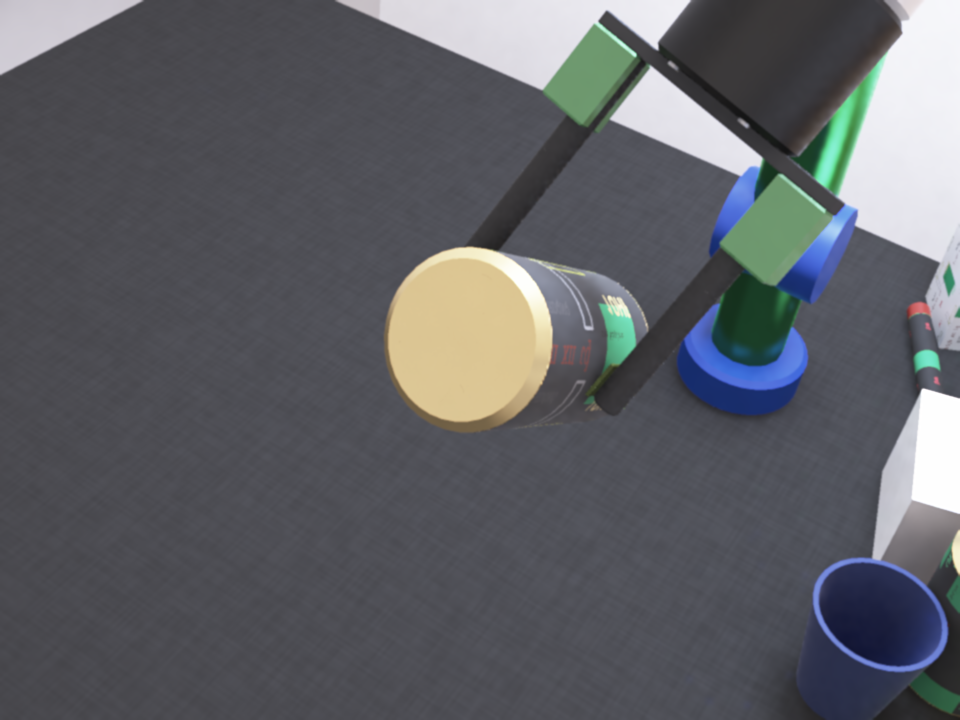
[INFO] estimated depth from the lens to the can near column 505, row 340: 44.3 centimetres.
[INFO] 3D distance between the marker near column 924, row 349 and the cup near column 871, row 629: 29.1 centimetres.
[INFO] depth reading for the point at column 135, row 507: 82.9 centimetres.
